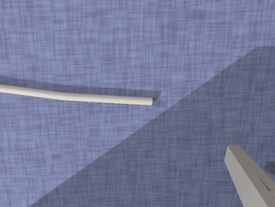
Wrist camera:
Prompt: Quick one: depth of the spot at (x=119, y=134)?
Response: 22 cm

Prompt: What's the depth of the spot at (x=189, y=116) in this frame?
Response: 22 cm

Prompt: What distance separates the spot at (x=142, y=116) from the camera?
Response: 22 cm

Prompt: How far would I have to move to get from the spot at (x=198, y=146) to the spot at (x=119, y=134) in a straight line?
Response: 5 cm

Prompt: Please give distance of the spot at (x=77, y=75) from the spot at (x=189, y=116).
Response: 8 cm

Prompt: the camera and the spot at (x=198, y=146) more than 10 cm apart?
Response: yes

